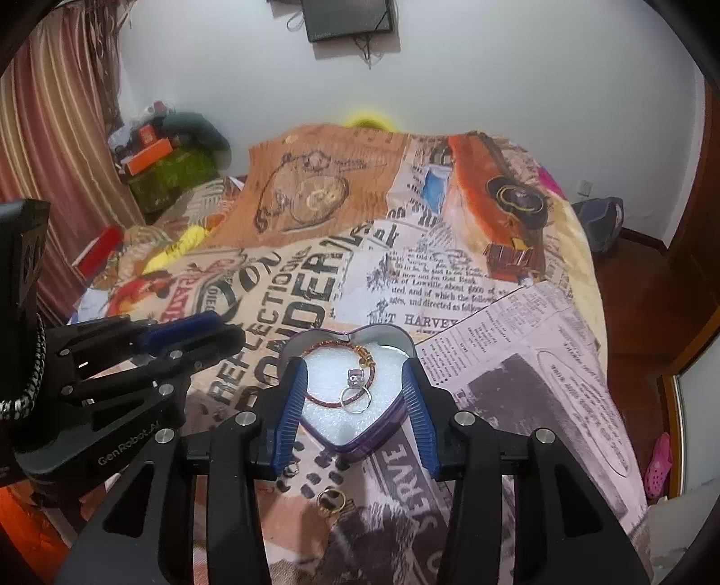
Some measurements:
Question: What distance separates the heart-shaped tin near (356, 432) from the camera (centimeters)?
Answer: Its depth is about 15.4 centimeters.

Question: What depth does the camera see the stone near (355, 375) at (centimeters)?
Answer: Maybe 19.1 centimeters.

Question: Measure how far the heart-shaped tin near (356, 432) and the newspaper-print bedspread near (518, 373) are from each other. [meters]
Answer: Looks like 0.130 meters.

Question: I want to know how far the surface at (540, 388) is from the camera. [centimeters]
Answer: It's roughly 16.4 centimeters from the lens.

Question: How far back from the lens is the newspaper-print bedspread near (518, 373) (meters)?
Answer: Looks like 0.180 meters.

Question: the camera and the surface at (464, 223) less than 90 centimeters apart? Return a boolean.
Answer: true

